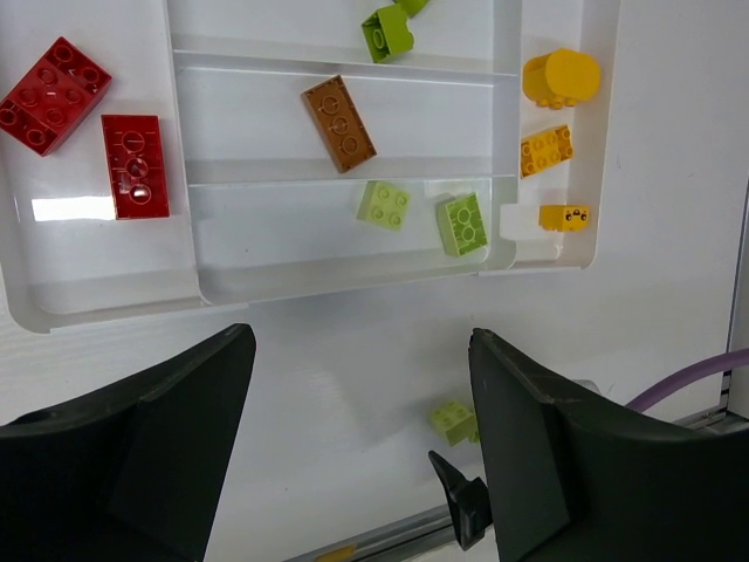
[request] What's the straight-line gap from fingertip to the square lime brick at pixel <383, 207>? Roughly is fine.
[reply] Approx. 224 mm.
[request] Give the straight-line distance between the white tray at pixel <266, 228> and the tool tip. Roughly is fine.
[reply] Approx. 217 mm.
